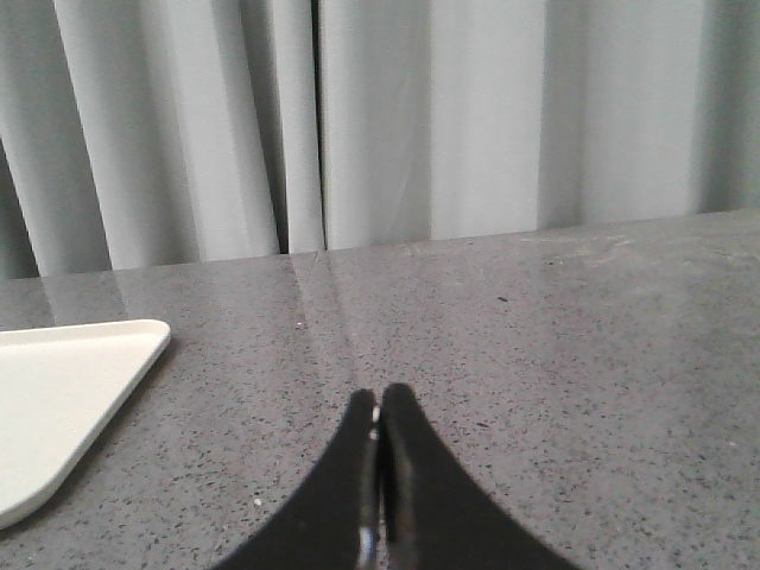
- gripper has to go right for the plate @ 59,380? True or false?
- False.
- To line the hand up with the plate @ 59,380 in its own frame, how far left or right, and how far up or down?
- The gripper should go 21.8 cm left and 13.7 cm down.
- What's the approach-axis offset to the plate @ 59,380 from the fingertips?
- Still 24.7 cm.
